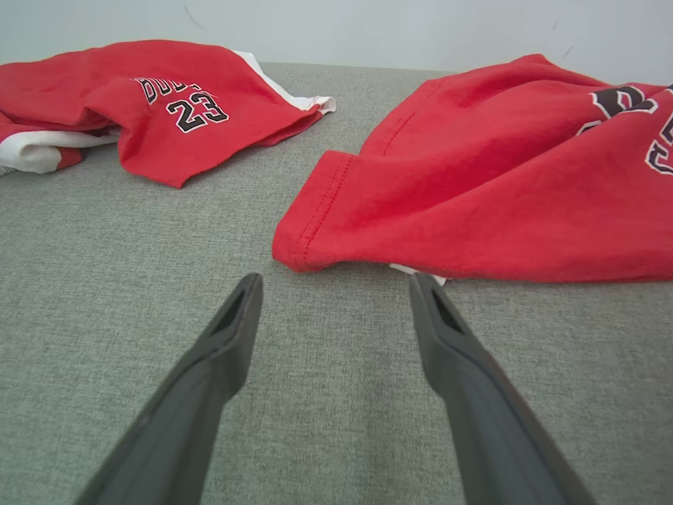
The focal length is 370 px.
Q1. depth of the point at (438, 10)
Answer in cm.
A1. 52.5 cm

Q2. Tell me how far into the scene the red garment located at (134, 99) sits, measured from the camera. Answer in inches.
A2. 8.7 in

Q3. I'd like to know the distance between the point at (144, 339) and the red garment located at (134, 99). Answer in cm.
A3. 15.5 cm

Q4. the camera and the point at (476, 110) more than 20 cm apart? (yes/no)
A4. yes

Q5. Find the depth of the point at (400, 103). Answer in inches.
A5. 11.3 in

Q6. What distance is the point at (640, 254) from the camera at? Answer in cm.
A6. 16.6 cm

